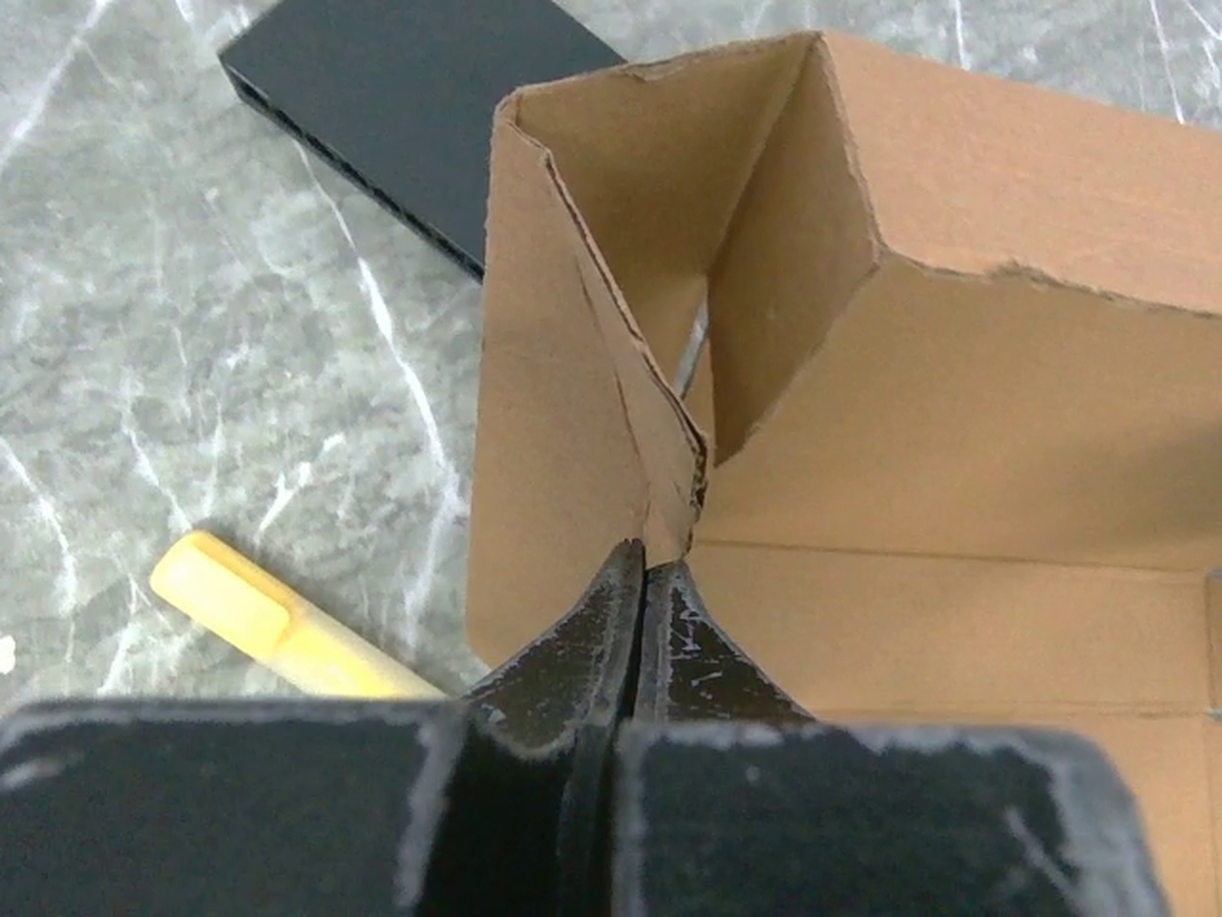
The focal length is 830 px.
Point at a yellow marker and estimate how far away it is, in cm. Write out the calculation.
Location: (209, 581)
Endpoints: (273, 670), (314, 608)
Size in pixels = sqrt((314 - 273)**2 + (670 - 608)**2) = 74 px
Physical size ~ 2.3 cm
Distance = focal length * physical size / size in pixels = 830 * 2.3 / 74 = 25.8 cm
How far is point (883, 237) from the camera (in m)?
0.126
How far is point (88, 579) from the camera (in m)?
0.265
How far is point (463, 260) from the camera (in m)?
0.297
